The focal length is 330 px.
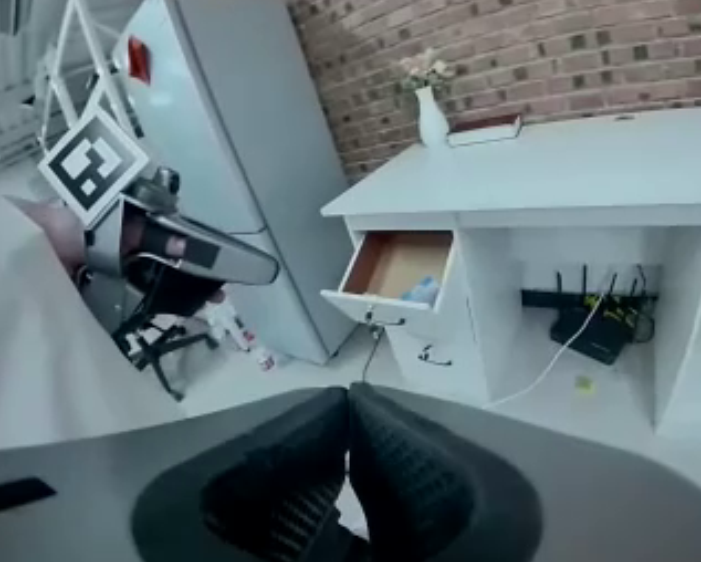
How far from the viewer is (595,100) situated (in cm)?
90.6

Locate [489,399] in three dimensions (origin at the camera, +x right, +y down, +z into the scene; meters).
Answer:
(0.515, 0.450, 1.202)

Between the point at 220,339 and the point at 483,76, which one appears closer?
the point at 483,76

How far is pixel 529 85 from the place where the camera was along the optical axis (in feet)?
3.270

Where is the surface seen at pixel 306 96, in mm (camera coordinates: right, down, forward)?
(-200, -842, 1362)

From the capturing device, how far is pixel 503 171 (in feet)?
2.719

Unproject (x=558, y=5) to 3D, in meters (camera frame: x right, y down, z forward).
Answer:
(0.719, -0.876, 0.776)

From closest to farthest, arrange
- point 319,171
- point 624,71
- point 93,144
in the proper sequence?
point 93,144, point 624,71, point 319,171

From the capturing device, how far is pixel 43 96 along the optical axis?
202.0cm

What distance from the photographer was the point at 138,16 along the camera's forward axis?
86.4 cm

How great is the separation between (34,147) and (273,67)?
5.240m

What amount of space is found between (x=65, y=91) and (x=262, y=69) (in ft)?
5.911

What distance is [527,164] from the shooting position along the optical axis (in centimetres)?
81.4

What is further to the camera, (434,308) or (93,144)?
(434,308)

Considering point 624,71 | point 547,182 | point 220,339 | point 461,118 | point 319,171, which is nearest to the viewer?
point 547,182

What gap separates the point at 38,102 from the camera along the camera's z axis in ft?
7.359

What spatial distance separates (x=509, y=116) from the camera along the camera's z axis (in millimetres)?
1056

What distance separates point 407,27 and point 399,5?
3.88 inches

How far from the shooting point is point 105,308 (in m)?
0.240

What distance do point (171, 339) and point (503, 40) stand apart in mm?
2474

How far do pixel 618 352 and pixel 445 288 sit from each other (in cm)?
87.5

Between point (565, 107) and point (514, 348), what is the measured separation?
97.5 cm

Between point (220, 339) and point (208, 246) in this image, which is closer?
point (208, 246)
